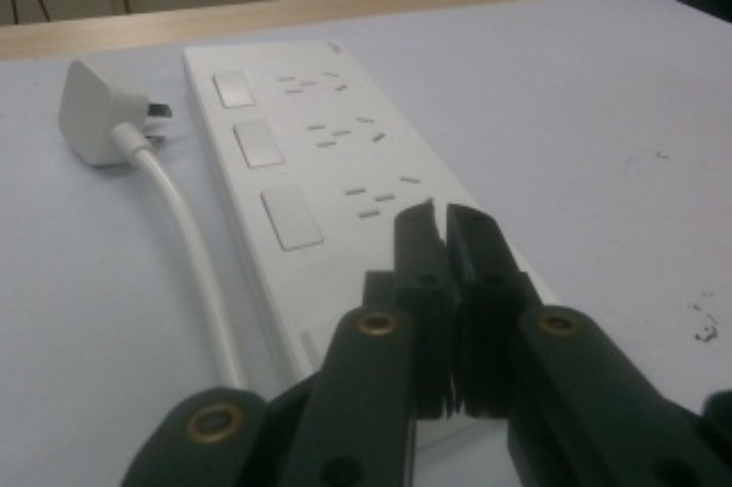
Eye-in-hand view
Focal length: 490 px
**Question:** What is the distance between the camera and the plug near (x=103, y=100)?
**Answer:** 19.3 centimetres.

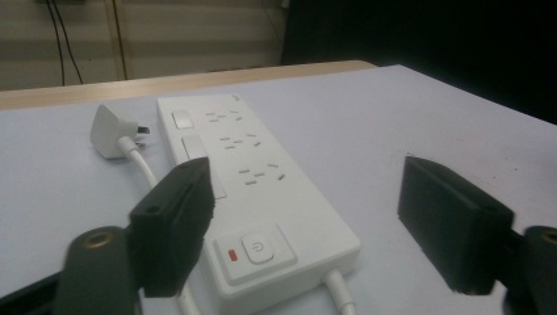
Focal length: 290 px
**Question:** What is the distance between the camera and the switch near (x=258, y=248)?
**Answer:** 15.1 centimetres.

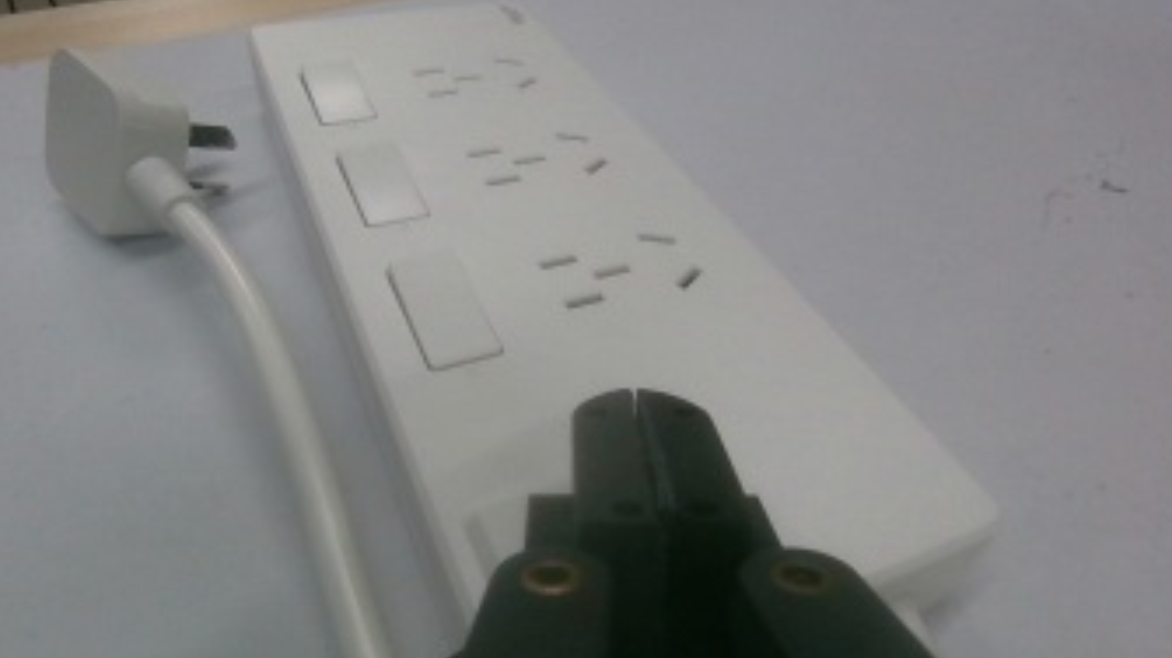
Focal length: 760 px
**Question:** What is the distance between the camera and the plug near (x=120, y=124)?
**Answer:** 16.8 centimetres.

